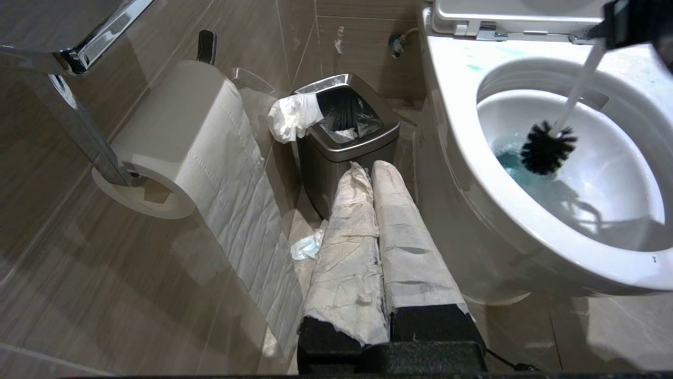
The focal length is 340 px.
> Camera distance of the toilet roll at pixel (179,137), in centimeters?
21.9 cm
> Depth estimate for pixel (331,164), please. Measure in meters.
0.668 m
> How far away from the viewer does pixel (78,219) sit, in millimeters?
246 mm
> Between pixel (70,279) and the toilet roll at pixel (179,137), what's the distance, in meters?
0.136 m
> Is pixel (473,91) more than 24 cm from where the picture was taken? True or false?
true
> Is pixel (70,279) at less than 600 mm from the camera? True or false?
true
